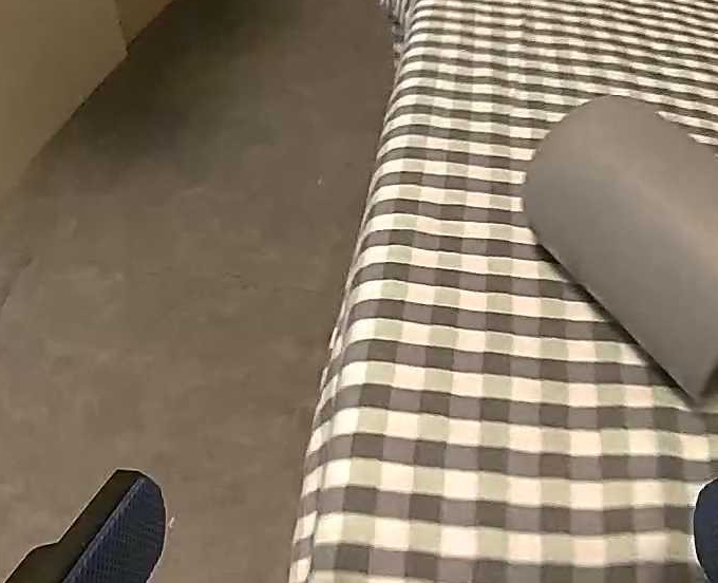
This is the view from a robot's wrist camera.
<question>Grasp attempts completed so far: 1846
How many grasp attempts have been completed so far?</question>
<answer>A total of 1846 grasp attempts have been completed so far.</answer>
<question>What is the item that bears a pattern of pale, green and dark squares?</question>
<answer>A cloth</answer>
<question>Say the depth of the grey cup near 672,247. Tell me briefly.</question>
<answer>It's roughly 18.2 cm from the lens.</answer>
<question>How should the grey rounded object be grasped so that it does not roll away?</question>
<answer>Grip it gently across its sides</answer>
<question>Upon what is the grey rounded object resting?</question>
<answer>The grey rounded object is resting on the checked cloth.</answer>
